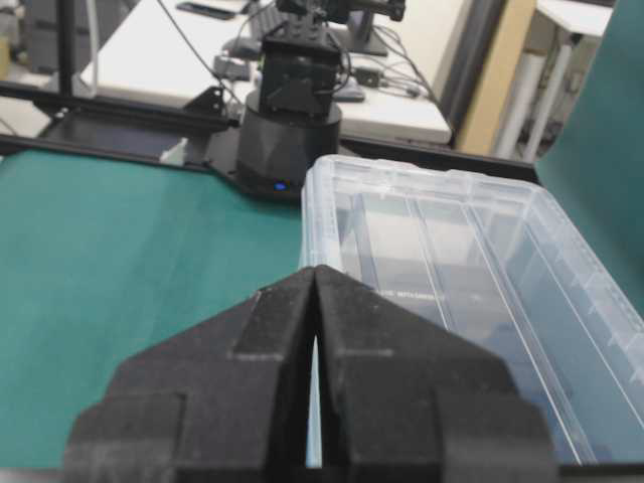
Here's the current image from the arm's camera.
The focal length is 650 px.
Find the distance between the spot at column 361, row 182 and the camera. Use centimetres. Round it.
51 cm
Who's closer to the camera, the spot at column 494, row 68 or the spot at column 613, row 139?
the spot at column 613, row 139
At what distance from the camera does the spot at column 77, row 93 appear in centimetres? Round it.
97 cm
